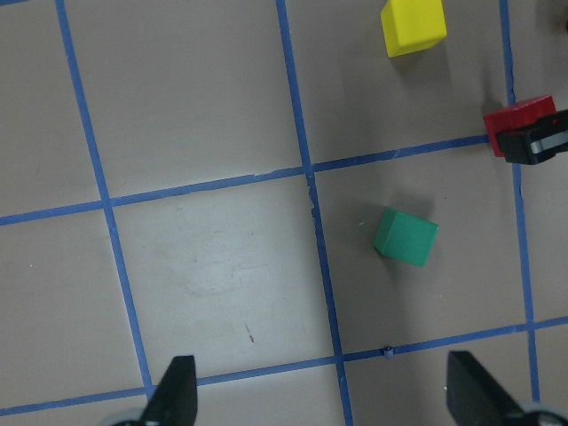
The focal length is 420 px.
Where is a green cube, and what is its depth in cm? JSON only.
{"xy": [405, 237], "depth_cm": 44.7}
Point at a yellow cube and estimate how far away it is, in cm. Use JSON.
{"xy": [413, 22], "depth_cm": 41.4}
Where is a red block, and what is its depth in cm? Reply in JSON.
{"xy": [521, 114], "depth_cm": 41.3}
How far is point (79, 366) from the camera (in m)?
0.525
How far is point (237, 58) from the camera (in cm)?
45.4
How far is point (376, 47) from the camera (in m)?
0.454
